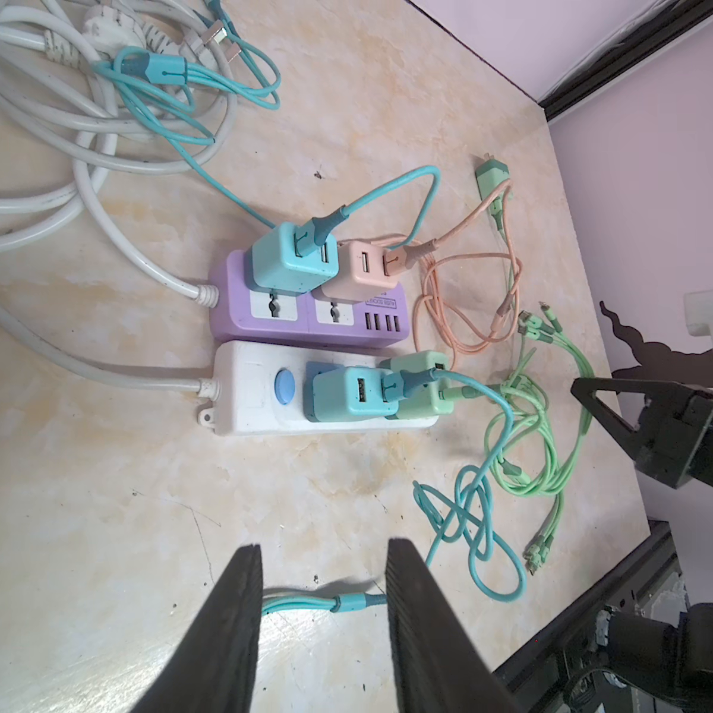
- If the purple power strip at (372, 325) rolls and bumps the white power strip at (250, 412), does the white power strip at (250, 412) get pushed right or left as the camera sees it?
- Left.
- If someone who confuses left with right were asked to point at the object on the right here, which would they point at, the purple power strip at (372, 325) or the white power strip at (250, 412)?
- The white power strip.
